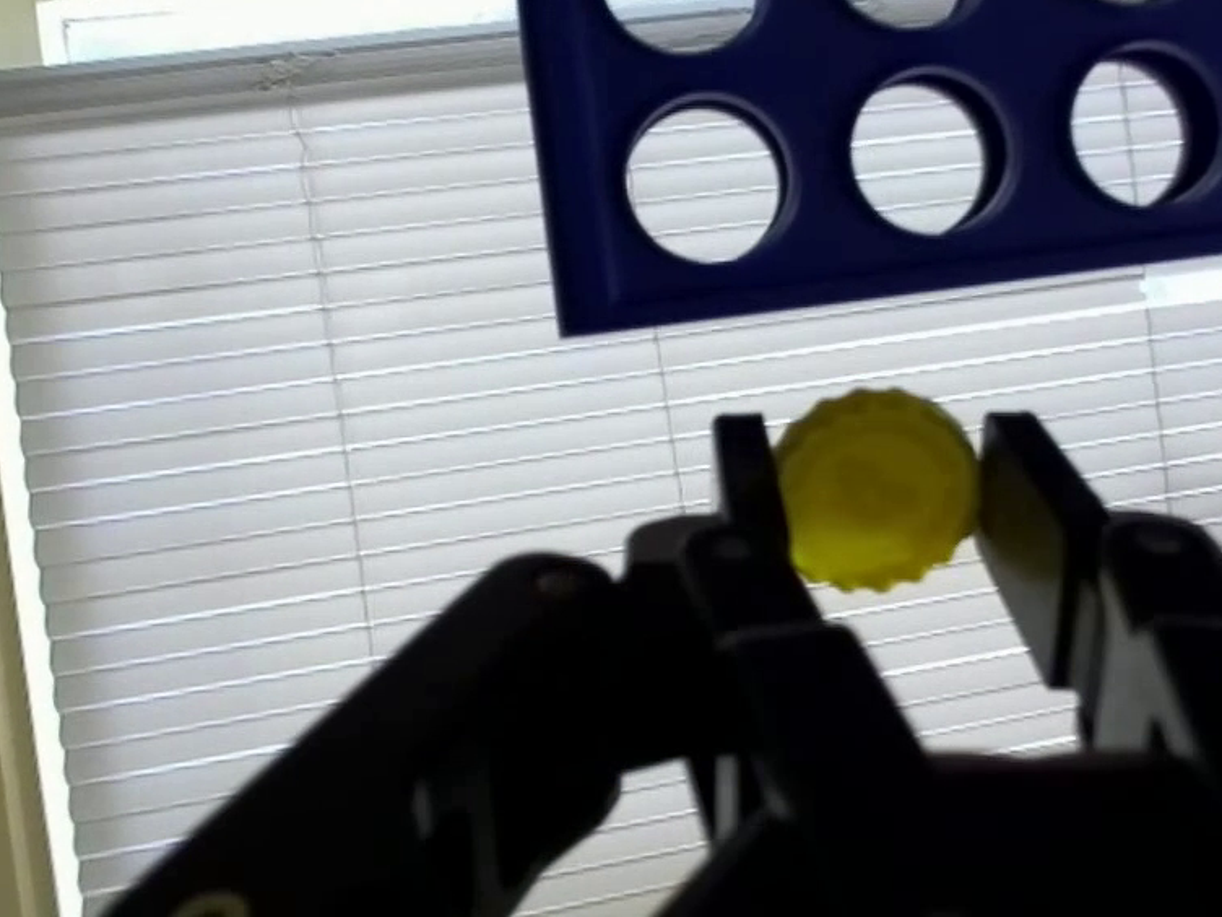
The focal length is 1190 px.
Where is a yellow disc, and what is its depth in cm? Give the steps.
Location: (873, 456)
Opposite edges: (864, 391), (896, 583)
Size in the image = sqrt((896 - 864)^2 + (583 - 391)^2) = 195 px
Real size: about 2.7 cm
Depth = focal length * real size / size in the image = 1190 * 2.7 / 195 = 16.5 cm
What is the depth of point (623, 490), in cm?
71.8
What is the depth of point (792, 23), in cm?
18.2
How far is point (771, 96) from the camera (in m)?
0.182
